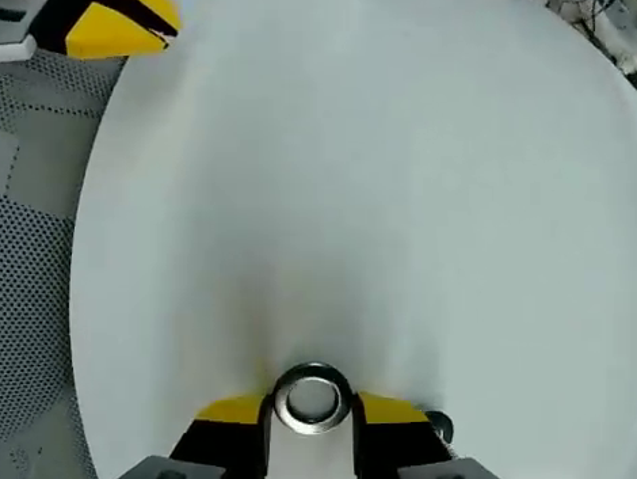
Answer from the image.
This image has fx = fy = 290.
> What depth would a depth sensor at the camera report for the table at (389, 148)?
Its depth is about 133 mm.
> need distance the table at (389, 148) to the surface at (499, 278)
About 88 mm.
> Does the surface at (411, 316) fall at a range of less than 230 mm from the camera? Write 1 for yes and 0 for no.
1
